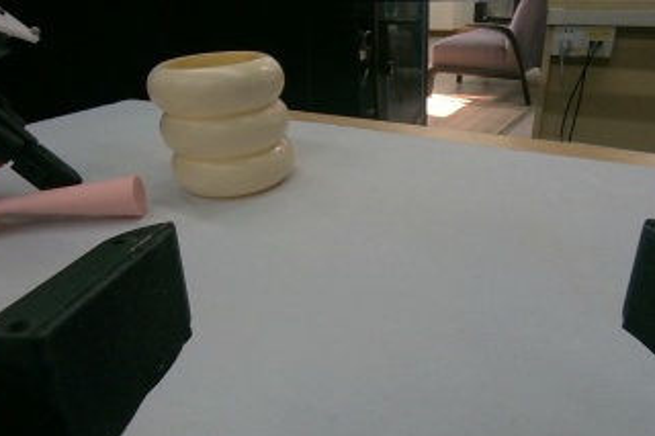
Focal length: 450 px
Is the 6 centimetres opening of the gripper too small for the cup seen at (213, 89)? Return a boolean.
true
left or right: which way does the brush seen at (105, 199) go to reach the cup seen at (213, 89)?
right
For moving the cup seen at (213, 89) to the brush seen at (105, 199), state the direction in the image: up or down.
down
